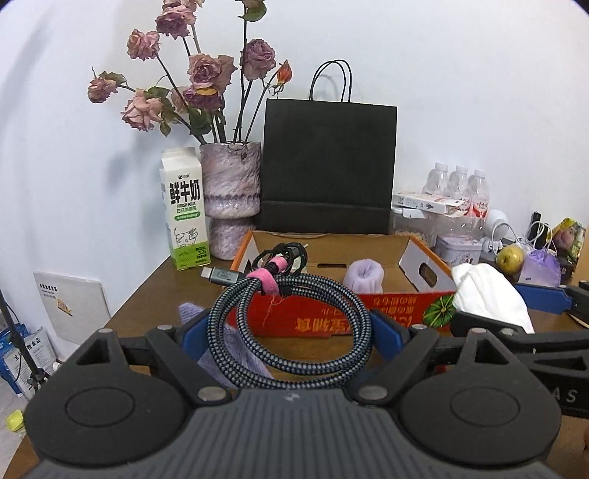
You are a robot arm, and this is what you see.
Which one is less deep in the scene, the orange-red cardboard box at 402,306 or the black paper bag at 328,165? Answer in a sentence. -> In the depth comparison of the orange-red cardboard box at 402,306 and the black paper bag at 328,165, the closer one is the orange-red cardboard box.
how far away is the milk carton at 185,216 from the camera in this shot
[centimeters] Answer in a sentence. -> In this image, the depth of the milk carton at 185,216 is roughly 48.7 cm.
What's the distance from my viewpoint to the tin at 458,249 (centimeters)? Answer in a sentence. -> The z-distance from the camera to the tin at 458,249 is 51.8 cm.
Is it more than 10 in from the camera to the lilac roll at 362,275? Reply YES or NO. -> YES
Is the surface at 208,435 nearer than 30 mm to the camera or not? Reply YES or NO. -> NO
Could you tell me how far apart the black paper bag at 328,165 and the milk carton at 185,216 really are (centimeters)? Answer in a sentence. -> As the crow flies, the black paper bag at 328,165 to the milk carton at 185,216 is 28.5 cm.
